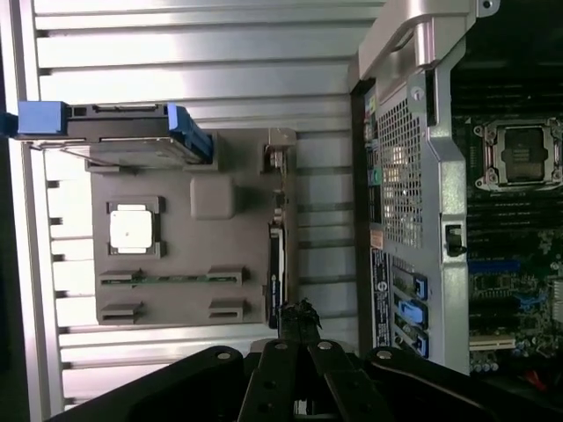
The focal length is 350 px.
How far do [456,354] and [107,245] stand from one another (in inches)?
12.80

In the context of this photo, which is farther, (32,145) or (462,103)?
(462,103)

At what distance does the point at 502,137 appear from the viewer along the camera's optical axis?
35.8 cm

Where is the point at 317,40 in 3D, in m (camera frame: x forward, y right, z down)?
(0.373, 0.039, -0.189)

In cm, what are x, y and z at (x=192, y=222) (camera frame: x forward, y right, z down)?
(37.0, -9.5, 0.8)

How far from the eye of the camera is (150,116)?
0.219 meters

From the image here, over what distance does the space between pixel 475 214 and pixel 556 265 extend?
10.6 centimetres

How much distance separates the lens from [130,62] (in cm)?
37.0

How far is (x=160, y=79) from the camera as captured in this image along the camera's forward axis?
371 millimetres

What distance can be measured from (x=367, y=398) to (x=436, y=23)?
222 mm

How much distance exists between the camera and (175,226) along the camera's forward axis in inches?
14.56

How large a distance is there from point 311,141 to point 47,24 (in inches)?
12.20

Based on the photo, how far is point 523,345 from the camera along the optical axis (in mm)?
370

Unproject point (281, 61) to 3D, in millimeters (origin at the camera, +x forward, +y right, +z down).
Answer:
(373, 1, -166)

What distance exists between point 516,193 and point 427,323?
0.720ft

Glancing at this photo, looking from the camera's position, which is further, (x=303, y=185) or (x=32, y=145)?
(x=303, y=185)

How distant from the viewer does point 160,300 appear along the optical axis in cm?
37.0

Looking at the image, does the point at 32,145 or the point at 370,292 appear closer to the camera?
the point at 32,145

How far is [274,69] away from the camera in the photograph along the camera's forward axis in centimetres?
37.3

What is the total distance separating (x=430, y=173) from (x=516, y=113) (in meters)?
0.221

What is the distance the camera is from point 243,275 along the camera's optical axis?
372 millimetres
